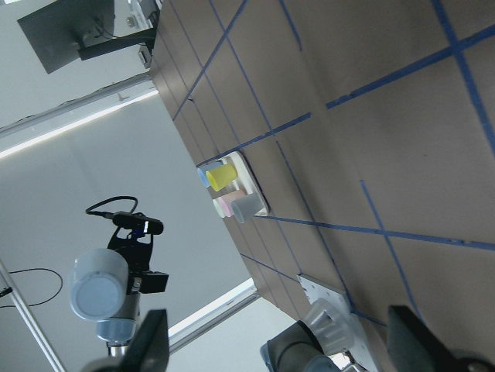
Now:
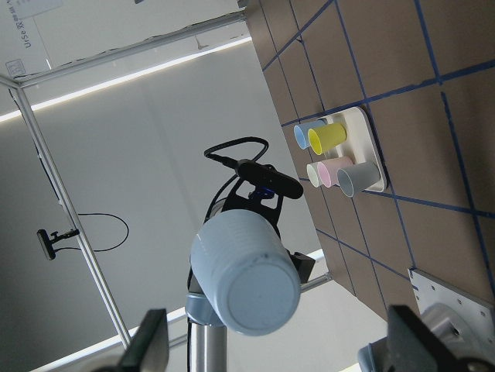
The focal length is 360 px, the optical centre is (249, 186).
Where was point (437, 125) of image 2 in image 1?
[281, 164]
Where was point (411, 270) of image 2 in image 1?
[299, 276]
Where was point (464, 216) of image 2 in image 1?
[312, 228]
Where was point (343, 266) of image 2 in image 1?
[264, 282]
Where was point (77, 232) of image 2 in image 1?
[10, 290]
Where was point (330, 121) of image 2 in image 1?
[224, 162]
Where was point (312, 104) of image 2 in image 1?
[211, 149]
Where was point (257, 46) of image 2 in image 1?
[165, 101]
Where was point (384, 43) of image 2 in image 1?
[239, 105]
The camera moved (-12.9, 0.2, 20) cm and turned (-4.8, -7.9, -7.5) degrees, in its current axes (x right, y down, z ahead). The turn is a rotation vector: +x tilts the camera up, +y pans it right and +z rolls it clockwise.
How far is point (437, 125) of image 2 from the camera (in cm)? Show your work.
Same point in image 1: (281, 164)
Lens distortion: small
Corrected for the turn = (281, 164) rotated by (4.8, 7.9, 7.5) degrees = (337, 141)
Parallax in x = 337 - 437 = -100 px
Pixels from centre = 337 - 249 = 88 px
Depth = (focal length × move right - pixels from centre × move ahead) / parallax = (360 × (-12.9) - 88 × 20) / (-100) = (-4644 - 1760) / (-100) = -6404 / (-100) = 64.0 cm
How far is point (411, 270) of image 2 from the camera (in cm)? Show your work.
Same point in image 1: (299, 276)
Lens distortion: small
Corrected for the turn = (299, 276) rotated by (4.8, 7.9, 7.5) degrees = (339, 256)
Parallax in x = 339 - 411 = -72 px
Pixels from centre = 339 - 249 = 90 px
Depth = (focal length × move right - pixels from centre × move ahead) / parallax = (360 × (-12.9) - 90 × 20) / (-72) = (-4644 - 1800) / (-72) = -6444 / (-72) = 89.5 cm
